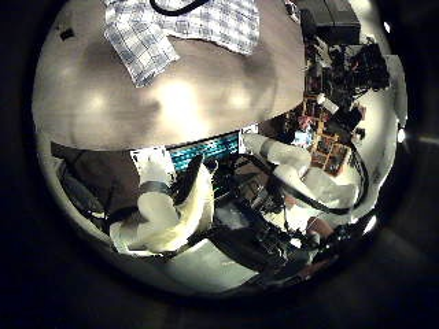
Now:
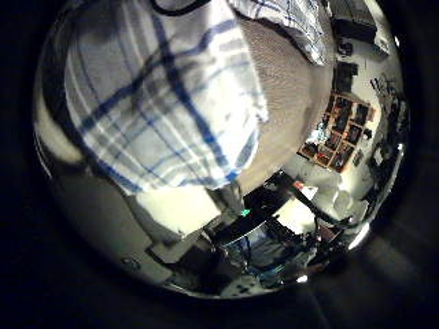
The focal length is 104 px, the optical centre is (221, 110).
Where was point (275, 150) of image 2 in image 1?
[213, 100]
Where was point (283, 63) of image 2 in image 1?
[207, 53]
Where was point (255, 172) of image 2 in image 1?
[199, 110]
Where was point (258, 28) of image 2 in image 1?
[191, 41]
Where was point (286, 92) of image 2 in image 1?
[211, 66]
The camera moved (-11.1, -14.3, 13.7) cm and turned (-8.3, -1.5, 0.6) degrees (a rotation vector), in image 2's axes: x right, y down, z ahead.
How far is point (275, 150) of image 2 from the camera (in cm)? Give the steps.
Same point in image 1: (213, 100)
Lens distortion: too large to triangulate
Estimated depth ≈ 16.3 cm
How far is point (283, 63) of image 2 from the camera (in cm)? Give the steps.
Same point in image 1: (207, 53)
Lens distortion: too large to triangulate
Estimated depth ≈ 10.7 cm
